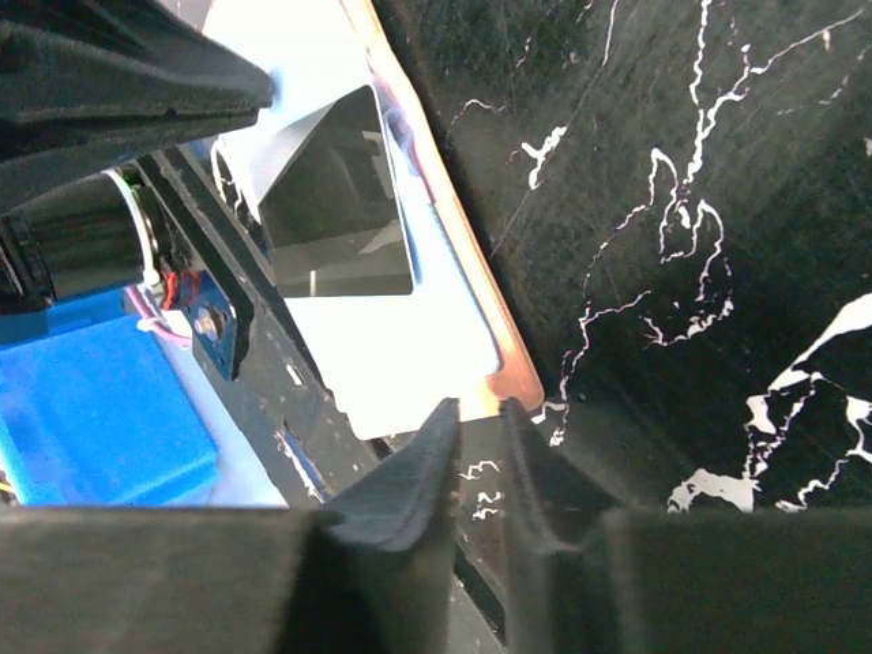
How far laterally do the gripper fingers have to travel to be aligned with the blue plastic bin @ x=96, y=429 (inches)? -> Left 10.1 in.
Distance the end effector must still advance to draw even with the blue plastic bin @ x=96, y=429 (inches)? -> Roughly 4.8 in.
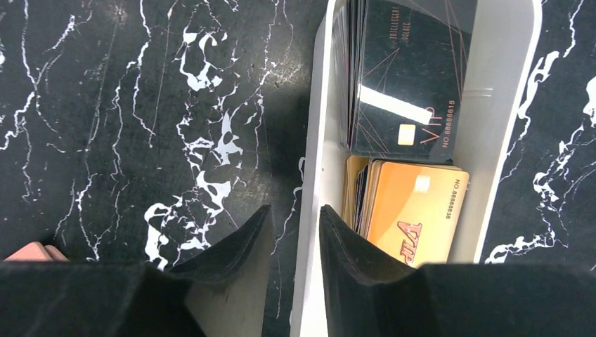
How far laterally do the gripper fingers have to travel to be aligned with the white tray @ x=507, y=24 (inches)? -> Right 4.4 in.
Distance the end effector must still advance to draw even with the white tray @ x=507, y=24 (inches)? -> Roughly 3.0 in.
